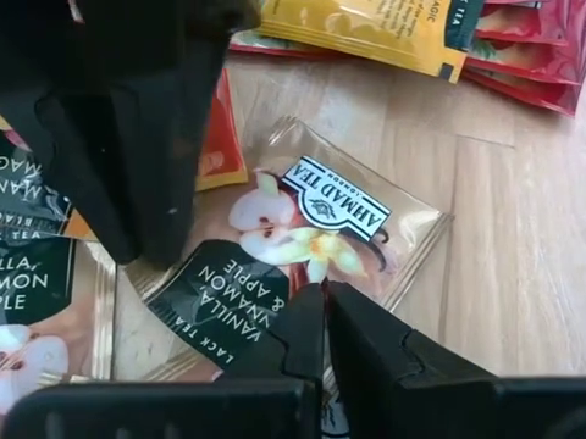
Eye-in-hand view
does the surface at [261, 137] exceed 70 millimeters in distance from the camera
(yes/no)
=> Yes.
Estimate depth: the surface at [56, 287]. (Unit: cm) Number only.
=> 12.8
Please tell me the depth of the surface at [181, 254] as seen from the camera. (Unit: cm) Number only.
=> 13.7
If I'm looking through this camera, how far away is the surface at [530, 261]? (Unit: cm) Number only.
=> 14.4
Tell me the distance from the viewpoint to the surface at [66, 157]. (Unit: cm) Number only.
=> 11.1
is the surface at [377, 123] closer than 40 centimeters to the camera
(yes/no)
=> Yes.
